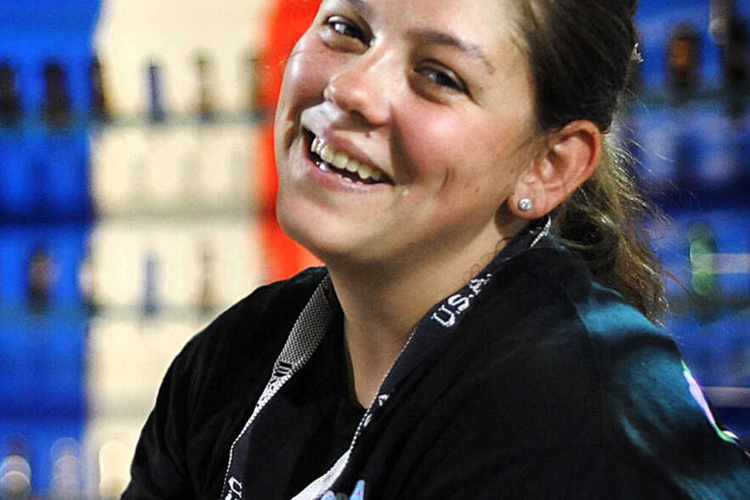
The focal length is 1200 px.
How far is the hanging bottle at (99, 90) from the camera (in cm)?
301.4
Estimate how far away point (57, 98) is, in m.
3.02
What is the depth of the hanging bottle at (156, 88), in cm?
298.2
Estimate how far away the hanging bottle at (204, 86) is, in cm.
300.8
